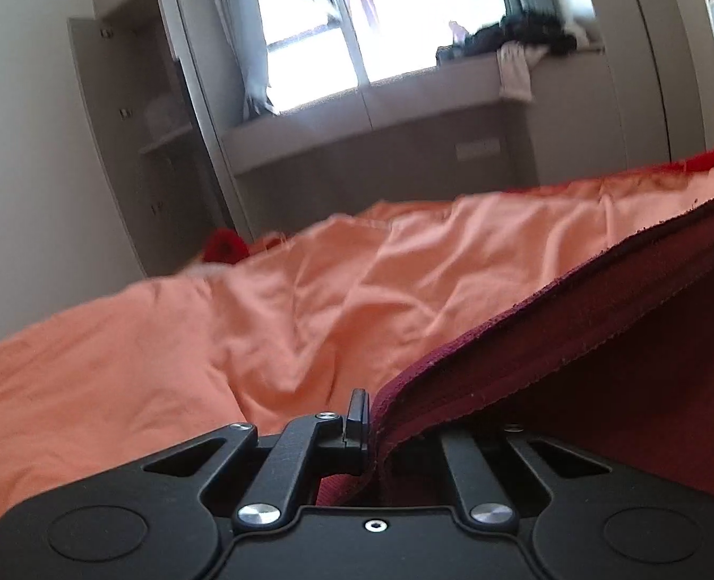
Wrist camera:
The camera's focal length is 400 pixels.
### Estimate how far the spot at pixel [80, 192] lies from the orange bedding at [213, 337] in the physical scene.
About 148 centimeters

### From where this photo was taken, how far away is the open cupboard at [149, 114]?
About 187 centimeters

### Less than 30 centimeters between the lens and the orange bedding at [213, 337]? (Y/N)
N

### How far is the spot at pixel [527, 116] from where the picture was taken?
About 150 centimeters

### Which is the closer of the two, the spot at pixel [56, 146] or the spot at pixel [204, 76]?
The spot at pixel [56, 146]

### What's the depth to the spot at pixel [298, 42]?
About 209 centimeters

### In this image, is the spot at pixel [215, 356] over 21 centimeters away from the camera? (Y/N)
Y

